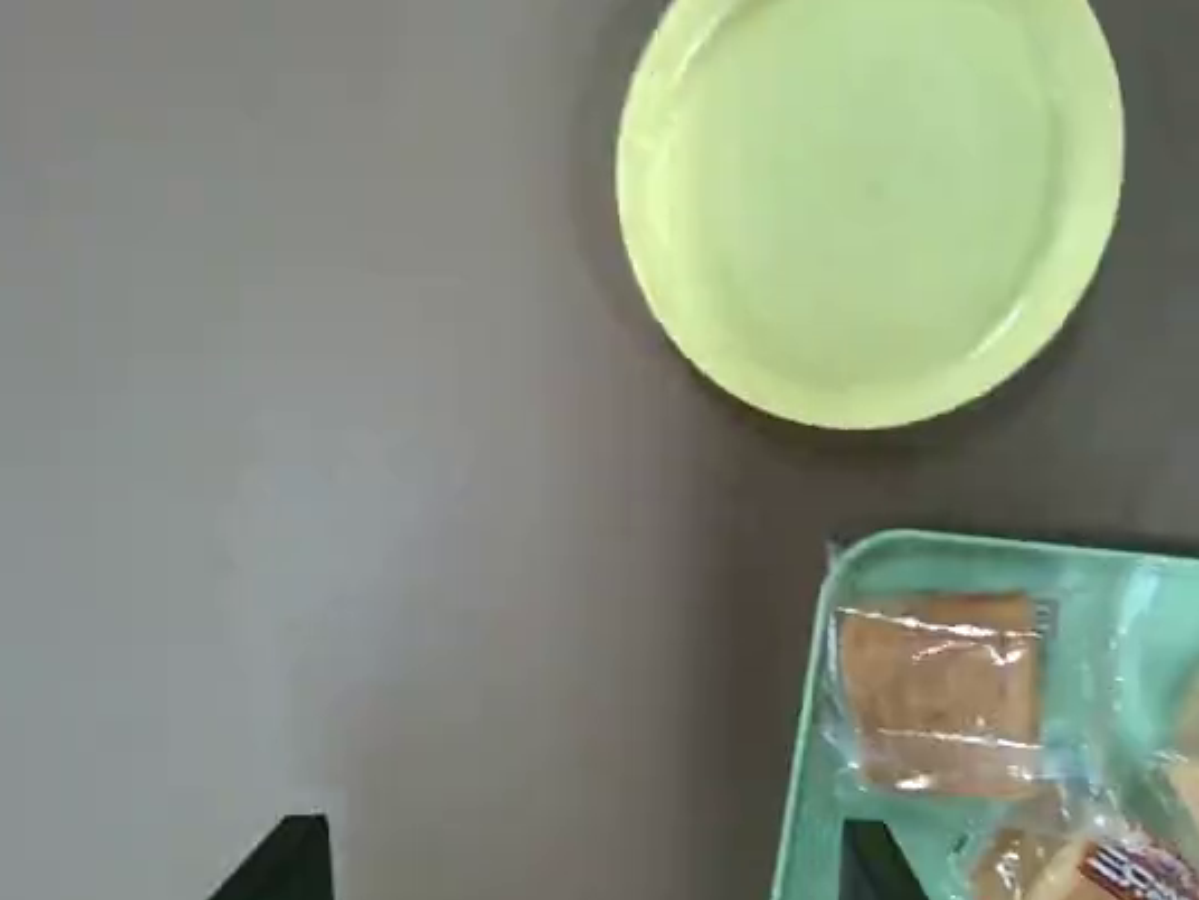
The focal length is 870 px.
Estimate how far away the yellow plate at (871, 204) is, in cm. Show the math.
True size: about 18.4 cm
Edge pixels: (620, 216), (1115, 216)
Apparent size = 1115 - 620 = 495 px
Depth = focal length * true size / apparent size = 870 * 18.4 / 495 = 32.3 cm
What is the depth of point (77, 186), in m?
0.34
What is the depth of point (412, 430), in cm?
36.3
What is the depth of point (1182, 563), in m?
0.36
